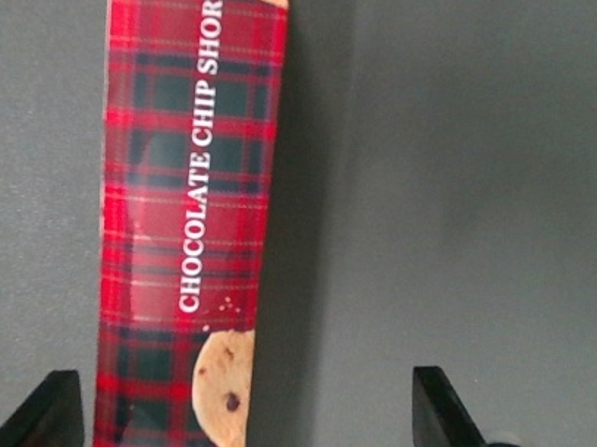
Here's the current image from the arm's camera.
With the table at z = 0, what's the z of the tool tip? approx. 2.2in
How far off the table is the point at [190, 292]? approx. 3.4in
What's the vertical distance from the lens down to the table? approx. 8.3in
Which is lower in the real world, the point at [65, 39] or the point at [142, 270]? the point at [65, 39]
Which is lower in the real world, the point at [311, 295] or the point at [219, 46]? the point at [311, 295]
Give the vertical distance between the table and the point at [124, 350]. approx. 3.4in
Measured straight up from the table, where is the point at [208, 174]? approx. 3.4in
